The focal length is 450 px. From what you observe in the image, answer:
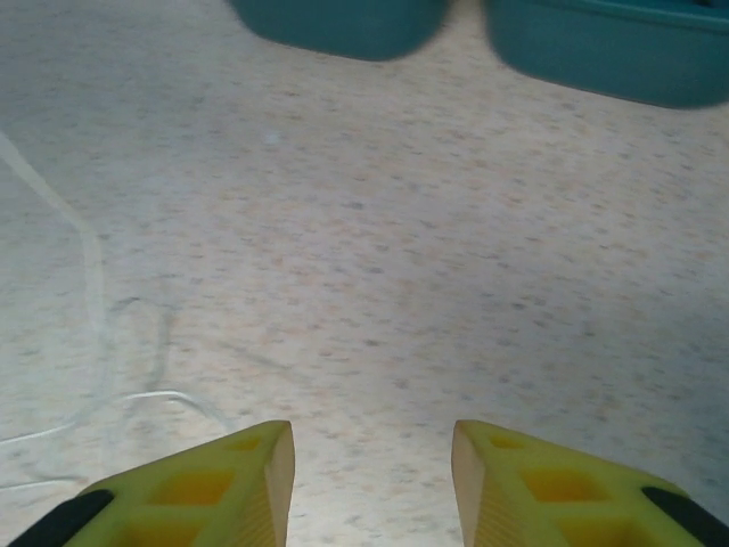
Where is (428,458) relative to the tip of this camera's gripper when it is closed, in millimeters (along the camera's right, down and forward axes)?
(26, 44, 101)

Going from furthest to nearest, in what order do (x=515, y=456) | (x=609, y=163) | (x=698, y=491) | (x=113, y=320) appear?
1. (x=113, y=320)
2. (x=609, y=163)
3. (x=698, y=491)
4. (x=515, y=456)

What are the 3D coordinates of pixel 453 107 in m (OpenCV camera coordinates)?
(0.049, -0.095, 0.248)

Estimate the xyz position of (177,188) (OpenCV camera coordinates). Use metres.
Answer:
(-0.114, -0.054, 0.267)

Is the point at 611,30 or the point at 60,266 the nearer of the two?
the point at 611,30

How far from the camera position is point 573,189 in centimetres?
22.0

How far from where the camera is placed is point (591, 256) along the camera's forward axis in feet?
0.683

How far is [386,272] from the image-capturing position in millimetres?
225

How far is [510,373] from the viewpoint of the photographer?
19.9 cm

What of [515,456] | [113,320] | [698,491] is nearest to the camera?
[515,456]

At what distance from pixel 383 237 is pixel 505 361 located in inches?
3.36

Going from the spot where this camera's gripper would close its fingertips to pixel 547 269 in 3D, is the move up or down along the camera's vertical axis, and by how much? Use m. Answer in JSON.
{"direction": "up", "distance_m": 0.039}

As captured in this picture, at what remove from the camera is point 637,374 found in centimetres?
18.9

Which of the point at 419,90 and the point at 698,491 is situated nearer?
the point at 698,491

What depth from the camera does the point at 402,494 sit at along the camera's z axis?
192 mm

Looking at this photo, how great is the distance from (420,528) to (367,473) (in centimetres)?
3.1

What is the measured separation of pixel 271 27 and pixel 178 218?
12.8 centimetres

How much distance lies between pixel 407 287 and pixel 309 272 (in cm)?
5.2

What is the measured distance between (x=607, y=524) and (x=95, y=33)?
16.33 inches

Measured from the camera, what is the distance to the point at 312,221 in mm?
242

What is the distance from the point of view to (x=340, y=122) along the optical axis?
259 millimetres

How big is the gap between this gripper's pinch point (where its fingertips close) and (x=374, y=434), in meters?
0.115

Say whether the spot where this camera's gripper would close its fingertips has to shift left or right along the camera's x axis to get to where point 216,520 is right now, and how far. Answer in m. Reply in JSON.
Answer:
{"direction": "left", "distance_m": 0.021}

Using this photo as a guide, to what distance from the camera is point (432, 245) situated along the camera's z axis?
8.85 inches

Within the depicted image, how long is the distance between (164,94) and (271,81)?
7.6 centimetres

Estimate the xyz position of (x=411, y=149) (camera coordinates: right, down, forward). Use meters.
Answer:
(0.025, -0.070, 0.244)

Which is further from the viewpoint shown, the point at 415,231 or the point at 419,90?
the point at 419,90
